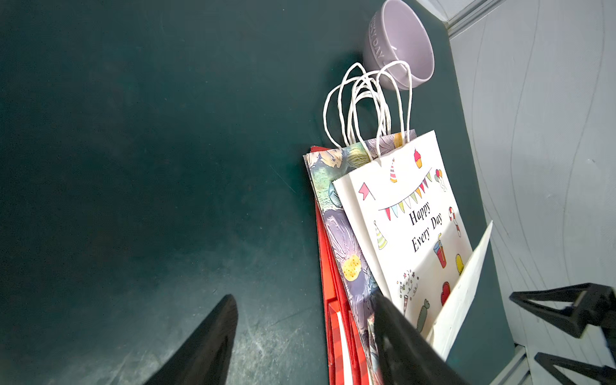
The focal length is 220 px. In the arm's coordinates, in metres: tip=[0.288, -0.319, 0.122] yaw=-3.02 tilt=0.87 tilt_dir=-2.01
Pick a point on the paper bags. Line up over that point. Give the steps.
Paper bags: at (409, 216)
Spot straight below the gripper: (236, 276)
Gap right in the picture ≈ 0.197 m
Gap up in the picture ≈ 0.054 m
Picture right, in the arm's axes = (cos(yaw), sin(yaw)) = (cos(-3.02), sin(-3.02)) = (-0.993, -0.121)
Picture up, in the arm's axes = (-sin(yaw), cos(yaw)) = (0.121, -0.993)
Move = gap right · picture right + gap up · picture up = 0.197 · (-0.993, -0.121) + 0.054 · (0.121, -0.993) = (-0.189, -0.077) m
Target = tip + move = (0.288, -0.319) + (-0.189, -0.077) = (0.099, -0.396) m
Length of the move = √((-0.189)² + (-0.077)²) = 0.204 m
Already lined up (within 0.02 m)? 0.204 ≥ 0.02, so no
